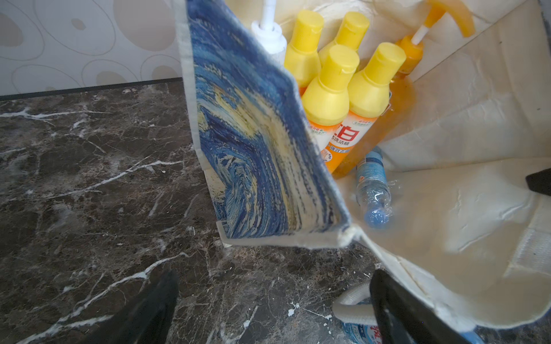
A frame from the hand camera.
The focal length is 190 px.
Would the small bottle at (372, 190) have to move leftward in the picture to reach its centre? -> Yes.
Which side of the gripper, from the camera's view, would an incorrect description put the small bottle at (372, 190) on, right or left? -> Left.
